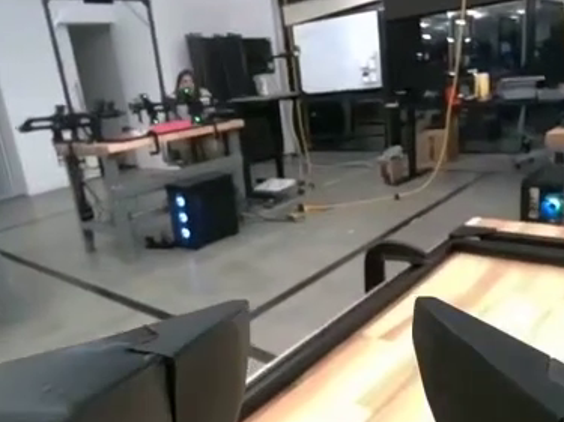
Need depth of the spot at 268,247 from the camera.
Answer:
3.11 meters
In the actual world, the spot at 226,274 is how far from the spot at 412,98?
Answer:
2.31 meters
Does the spot at 142,107 lie farther from the camera than the spot at 412,98?
Answer:
no
How far back from the lens is the spot at 363,197?
Answer:
4.02 meters
